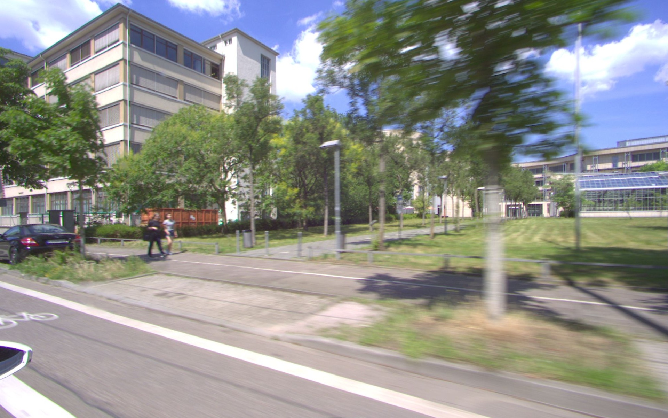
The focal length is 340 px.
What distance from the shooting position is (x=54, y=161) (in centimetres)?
819

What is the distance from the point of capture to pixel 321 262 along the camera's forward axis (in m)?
10.5

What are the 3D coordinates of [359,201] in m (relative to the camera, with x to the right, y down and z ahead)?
(2.80, -1.53, 38.88)

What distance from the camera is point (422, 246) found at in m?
14.2

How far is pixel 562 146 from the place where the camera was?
12.6ft

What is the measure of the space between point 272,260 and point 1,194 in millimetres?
11411

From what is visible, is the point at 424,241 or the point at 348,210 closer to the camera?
the point at 424,241

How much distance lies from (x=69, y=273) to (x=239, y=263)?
4269mm

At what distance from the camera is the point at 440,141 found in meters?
17.6

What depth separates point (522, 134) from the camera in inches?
177

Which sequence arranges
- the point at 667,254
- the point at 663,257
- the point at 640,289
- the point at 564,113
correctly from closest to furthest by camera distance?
the point at 564,113
the point at 640,289
the point at 663,257
the point at 667,254

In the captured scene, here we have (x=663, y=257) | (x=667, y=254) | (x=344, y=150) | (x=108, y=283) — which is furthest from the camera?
(x=344, y=150)

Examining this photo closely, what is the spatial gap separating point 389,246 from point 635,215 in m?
49.1

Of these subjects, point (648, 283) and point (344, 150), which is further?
point (344, 150)

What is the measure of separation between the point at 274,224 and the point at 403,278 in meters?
23.5

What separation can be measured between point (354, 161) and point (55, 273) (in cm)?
1921

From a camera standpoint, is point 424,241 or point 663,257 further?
point 424,241

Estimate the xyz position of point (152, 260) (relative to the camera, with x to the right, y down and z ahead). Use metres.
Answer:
(-6.35, 1.50, 11.91)

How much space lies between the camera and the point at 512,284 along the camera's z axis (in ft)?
23.9

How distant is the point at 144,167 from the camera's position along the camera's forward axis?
19330 mm

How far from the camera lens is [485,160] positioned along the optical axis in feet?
14.4

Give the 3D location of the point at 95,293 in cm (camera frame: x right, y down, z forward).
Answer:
(-512, 160, 732)

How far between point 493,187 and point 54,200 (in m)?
53.7
